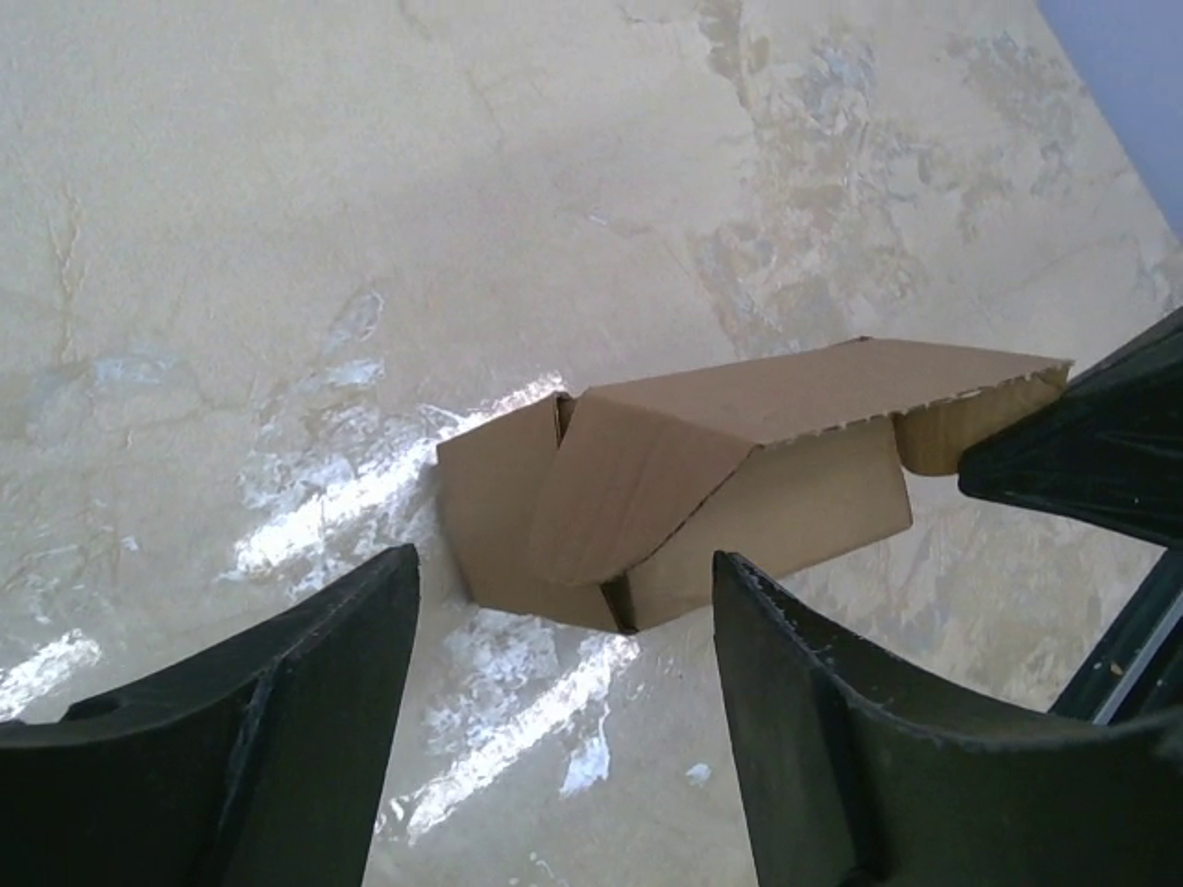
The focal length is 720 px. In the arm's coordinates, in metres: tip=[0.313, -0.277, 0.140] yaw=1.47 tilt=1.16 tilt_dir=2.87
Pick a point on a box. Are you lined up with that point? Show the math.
Box: at (588, 509)
Going straight down, the gripper lands at: (541, 576)
Offset right in the picture ≈ 0.006 m
Offset up in the picture ≈ 0.014 m
Picture right, in the arm's axes = (cos(yaw), sin(yaw)) = (cos(1.47), sin(1.47)) = (0.101, 0.995)
Picture up, in the arm's axes = (-sin(yaw), cos(yaw)) = (-0.995, 0.101)
Move = offset right × picture right + offset up × picture up = 0.006 × (0.101, 0.995) + 0.014 × (-0.995, 0.101) = (-0.013, 0.007) m
Target = tip + move = (0.313, -0.277) + (-0.013, 0.007) = (0.300, -0.270) m
Length of the move = √((-0.013)² + 0.007²) = 0.015 m
Lined up (within 0.02 m)? 0.015 < 0.02, so yes
